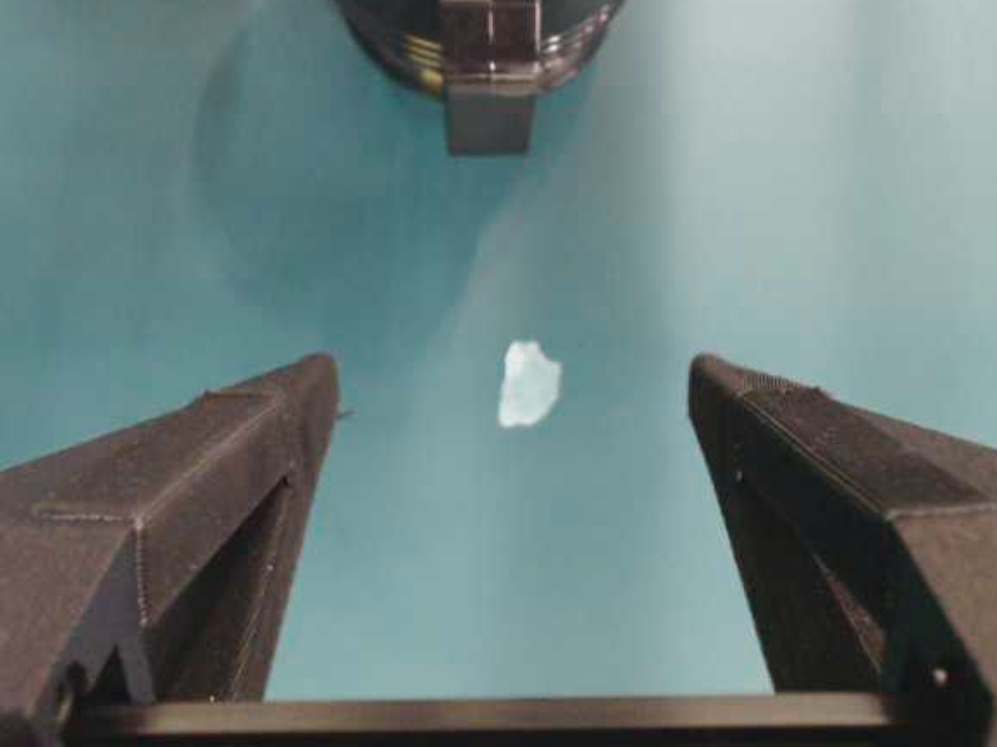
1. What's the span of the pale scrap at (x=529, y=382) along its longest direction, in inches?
0.7
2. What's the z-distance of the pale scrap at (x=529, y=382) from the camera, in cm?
23.0
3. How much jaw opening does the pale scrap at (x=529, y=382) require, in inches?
0.5
